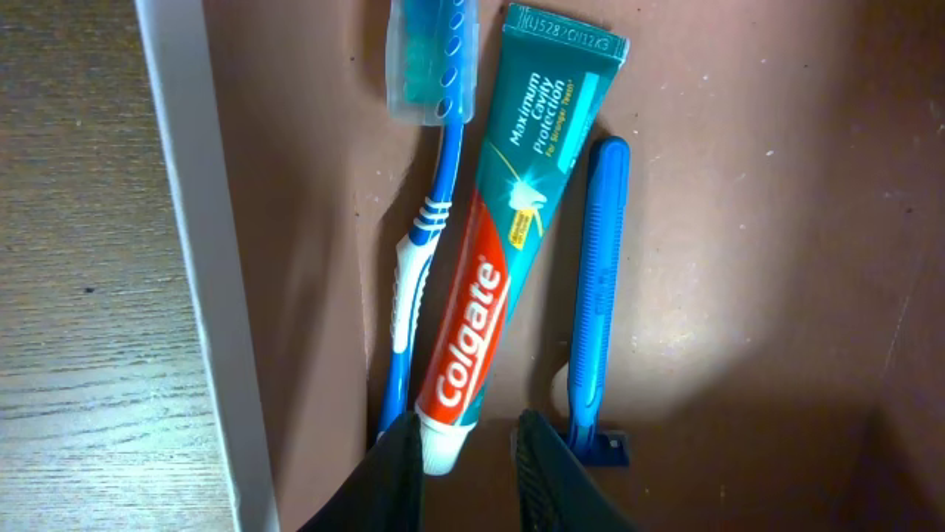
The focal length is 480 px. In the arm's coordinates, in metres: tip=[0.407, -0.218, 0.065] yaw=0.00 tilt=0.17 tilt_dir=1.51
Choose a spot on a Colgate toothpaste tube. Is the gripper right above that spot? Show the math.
Colgate toothpaste tube: at (508, 222)
Spot straight below the gripper: (469, 328)
Gap right in the image: about 0.011 m
Gap up in the image: about 0.032 m
Image right, in the arm's axes = (cos(yaw), sin(yaw)) = (cos(0.00), sin(0.00)) = (1.000, 0.000)
Image up, in the arm's axes = (-sin(yaw), cos(yaw)) = (0.000, 1.000)
Move = gap right * image right + gap up * image up = 0.011 * (1.000, 0.000) + 0.032 * (0.000, 1.000) = (0.011, 0.032) m
Goal = tip + move = (0.407, -0.218) + (0.011, 0.032) = (0.418, -0.186) m
Distance to move = sqrt(0.011^2 + 0.032^2) = 0.034 m
Lined up (within 0.02 m)? 0.034 >= 0.02, so no
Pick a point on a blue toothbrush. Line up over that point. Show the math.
Blue toothbrush: at (421, 253)
Spot straight below the gripper: (469, 328)
Gap right in the image: about -0.015 m
Gap up in the image: about 0.021 m
Image right, in the arm's axes = (cos(yaw), sin(yaw)) = (cos(0.00), sin(0.00)) = (1.000, 0.000)
Image up, in the arm's axes = (-sin(yaw), cos(yaw)) = (0.000, 1.000)
Move = gap right * image right + gap up * image up = -0.015 * (1.000, 0.000) + 0.021 * (0.000, 1.000) = (-0.015, 0.021) m
Goal = tip + move = (0.407, -0.218) + (-0.015, 0.021) = (0.392, -0.197) m
Distance to move = sqrt((-0.015)^2 + 0.021^2) = 0.026 m
Already lined up (within 0.02 m)? 0.026 >= 0.02, so no
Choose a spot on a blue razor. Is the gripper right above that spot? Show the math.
Blue razor: at (600, 281)
Spot straight below the gripper: (469, 328)
Gap right in the image: about 0.040 m
Gap up in the image: about 0.014 m
Image right, in the arm's axes = (cos(yaw), sin(yaw)) = (cos(0.00), sin(0.00)) = (1.000, 0.000)
Image up, in the arm's axes = (-sin(yaw), cos(yaw)) = (0.000, 1.000)
Move = gap right * image right + gap up * image up = 0.040 * (1.000, 0.000) + 0.014 * (0.000, 1.000) = (0.040, 0.014) m
Goal = tip + move = (0.407, -0.218) + (0.040, 0.014) = (0.447, -0.204) m
Distance to move = sqrt(0.040^2 + 0.014^2) = 0.042 m
Lined up (within 0.02 m)? 0.042 >= 0.02, so no
